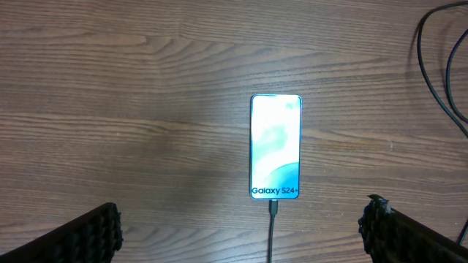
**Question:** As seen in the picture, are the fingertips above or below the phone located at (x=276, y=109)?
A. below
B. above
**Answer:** A

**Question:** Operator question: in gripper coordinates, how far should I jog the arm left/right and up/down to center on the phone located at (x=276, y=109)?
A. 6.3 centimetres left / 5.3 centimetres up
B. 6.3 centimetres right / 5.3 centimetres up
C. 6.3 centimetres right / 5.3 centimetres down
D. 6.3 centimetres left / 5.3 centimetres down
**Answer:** C

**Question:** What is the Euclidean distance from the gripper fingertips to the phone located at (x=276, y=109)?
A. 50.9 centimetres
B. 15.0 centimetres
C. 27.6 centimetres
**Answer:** C

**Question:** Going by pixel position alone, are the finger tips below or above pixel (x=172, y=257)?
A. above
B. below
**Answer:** A

